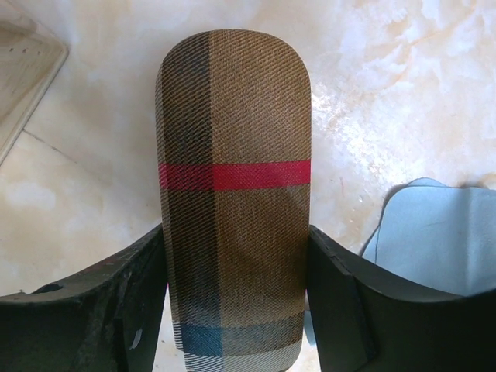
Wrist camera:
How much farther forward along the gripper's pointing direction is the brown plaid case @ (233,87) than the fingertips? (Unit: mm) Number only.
15
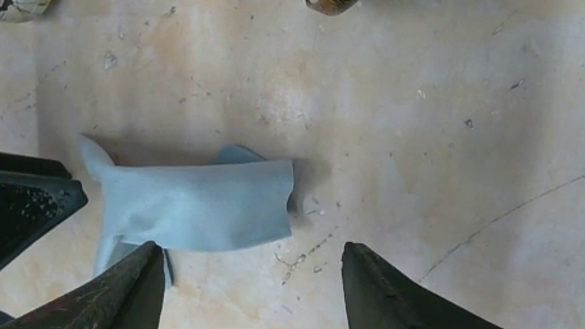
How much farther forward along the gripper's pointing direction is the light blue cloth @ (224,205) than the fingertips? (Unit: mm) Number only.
33
